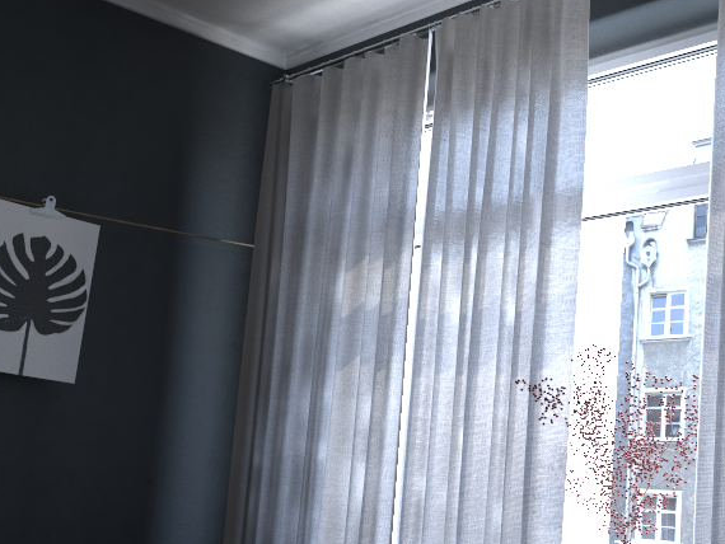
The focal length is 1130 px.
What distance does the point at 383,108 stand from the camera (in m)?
3.99

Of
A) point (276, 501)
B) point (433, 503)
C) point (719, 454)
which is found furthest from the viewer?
point (276, 501)

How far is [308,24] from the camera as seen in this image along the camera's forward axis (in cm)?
450

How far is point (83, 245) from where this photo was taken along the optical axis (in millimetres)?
4080

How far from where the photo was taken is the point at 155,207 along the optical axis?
4402 mm

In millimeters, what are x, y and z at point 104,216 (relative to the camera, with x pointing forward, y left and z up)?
(4265, 938, 199)

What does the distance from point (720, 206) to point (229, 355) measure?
2.31m

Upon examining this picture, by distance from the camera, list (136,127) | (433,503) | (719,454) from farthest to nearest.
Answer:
(136,127)
(433,503)
(719,454)

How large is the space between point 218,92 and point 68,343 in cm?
123

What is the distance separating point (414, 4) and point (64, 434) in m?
2.00

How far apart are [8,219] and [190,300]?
793 mm

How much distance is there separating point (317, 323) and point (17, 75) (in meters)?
1.35

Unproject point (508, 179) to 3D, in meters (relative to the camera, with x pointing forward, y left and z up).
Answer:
(3.44, -0.45, 0.28)

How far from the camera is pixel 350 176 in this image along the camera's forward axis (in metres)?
4.11

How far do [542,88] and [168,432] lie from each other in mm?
1972

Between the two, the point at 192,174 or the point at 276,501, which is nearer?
the point at 276,501

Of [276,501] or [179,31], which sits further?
[179,31]

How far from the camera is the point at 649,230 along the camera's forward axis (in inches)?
136

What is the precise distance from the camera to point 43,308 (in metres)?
3.96

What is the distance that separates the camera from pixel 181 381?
14.4 ft

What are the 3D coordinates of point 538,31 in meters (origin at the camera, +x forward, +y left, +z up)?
(3.40, -0.53, 0.73)

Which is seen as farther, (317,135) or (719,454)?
(317,135)

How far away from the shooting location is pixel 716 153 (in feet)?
9.35
